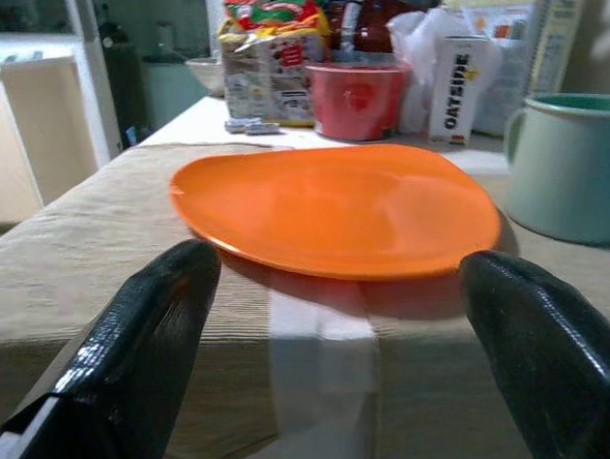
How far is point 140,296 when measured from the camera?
0.069 metres

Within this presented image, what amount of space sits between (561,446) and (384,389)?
0.126 m

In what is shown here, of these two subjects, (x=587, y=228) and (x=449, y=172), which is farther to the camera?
(x=449, y=172)

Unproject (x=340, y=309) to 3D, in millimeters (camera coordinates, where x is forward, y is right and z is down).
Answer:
(188, 17, 38)

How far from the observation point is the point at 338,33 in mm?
553

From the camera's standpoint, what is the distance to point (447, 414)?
196 millimetres

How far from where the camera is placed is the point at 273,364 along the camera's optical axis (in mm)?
177

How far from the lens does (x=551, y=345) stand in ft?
0.218

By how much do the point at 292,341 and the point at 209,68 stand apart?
26.37 inches

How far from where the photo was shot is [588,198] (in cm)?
23.6

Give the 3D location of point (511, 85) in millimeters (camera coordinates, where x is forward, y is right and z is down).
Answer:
(457, 243, -168)

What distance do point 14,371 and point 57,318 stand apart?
1.09 inches

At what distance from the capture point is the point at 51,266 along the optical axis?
0.221 metres

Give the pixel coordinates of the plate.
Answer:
(334,206)

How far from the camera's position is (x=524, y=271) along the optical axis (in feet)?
0.259

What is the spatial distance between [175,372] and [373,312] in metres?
0.124

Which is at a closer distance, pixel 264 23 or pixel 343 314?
pixel 343 314

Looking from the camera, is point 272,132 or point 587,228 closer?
point 587,228
